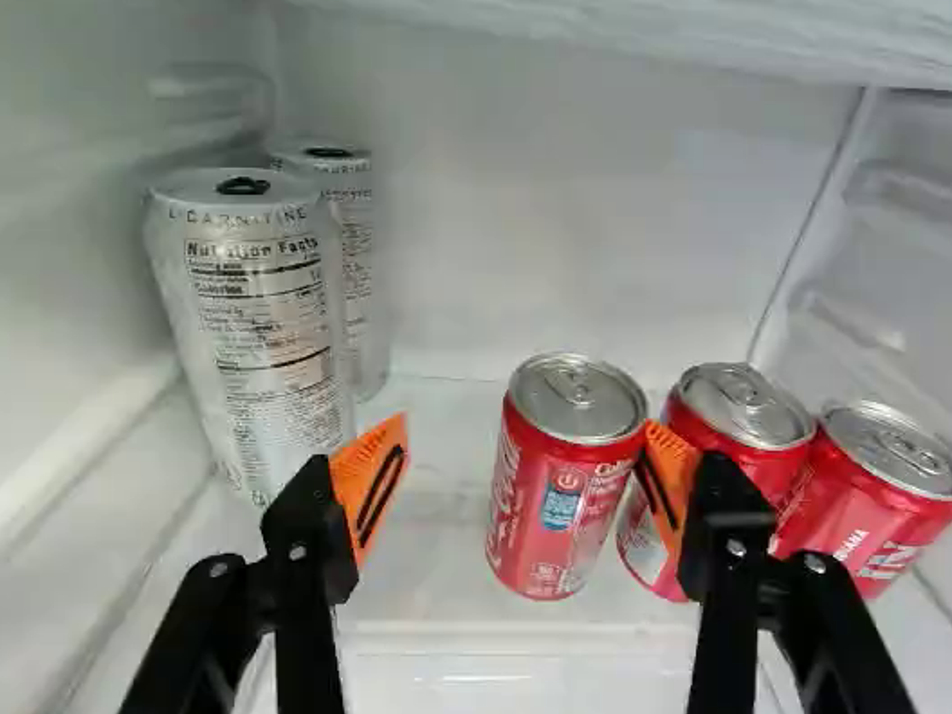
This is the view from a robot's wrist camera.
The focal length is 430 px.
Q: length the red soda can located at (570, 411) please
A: The estimate for the length of the red soda can located at (570, 411) is 0.108 metres.
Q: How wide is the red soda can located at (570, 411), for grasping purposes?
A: Edge to edge, the red soda can located at (570, 411) spans 0.050 metres.
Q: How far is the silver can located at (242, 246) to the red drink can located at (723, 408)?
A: The direct distance between the silver can located at (242, 246) and the red drink can located at (723, 408) works out to 0.187 metres.
